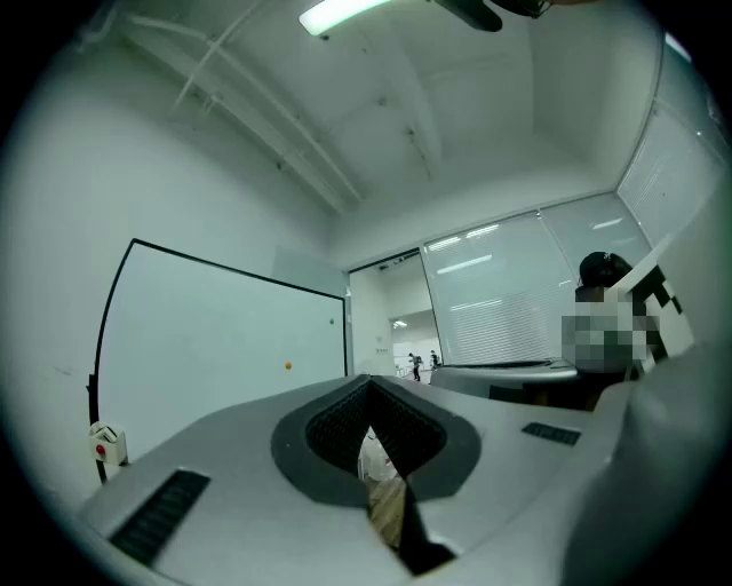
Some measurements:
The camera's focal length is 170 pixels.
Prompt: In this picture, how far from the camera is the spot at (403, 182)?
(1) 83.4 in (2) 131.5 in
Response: 1

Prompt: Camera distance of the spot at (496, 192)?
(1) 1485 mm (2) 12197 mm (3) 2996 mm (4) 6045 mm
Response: 1

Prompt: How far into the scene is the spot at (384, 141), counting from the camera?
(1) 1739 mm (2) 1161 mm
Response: 1

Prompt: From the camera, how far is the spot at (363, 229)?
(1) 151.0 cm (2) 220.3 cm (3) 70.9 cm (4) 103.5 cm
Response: 2

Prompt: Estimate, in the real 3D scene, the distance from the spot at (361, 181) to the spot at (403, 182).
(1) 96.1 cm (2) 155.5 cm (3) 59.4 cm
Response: 3

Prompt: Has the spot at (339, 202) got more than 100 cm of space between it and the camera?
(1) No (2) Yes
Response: 2

